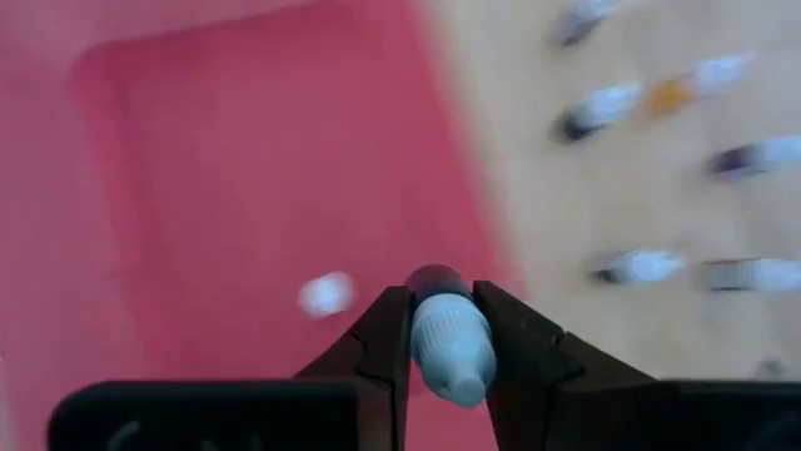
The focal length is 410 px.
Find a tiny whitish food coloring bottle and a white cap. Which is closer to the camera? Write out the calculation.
Tiny whitish food coloring bottle: at (607, 104), depth ≈ 21.2 cm
White cap: at (452, 343), depth ≈ 7.8 cm
Comparison: 7.8 < 21.2
Closer: white cap
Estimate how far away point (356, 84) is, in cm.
23.7
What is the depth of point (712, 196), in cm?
25.4
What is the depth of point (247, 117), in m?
0.227
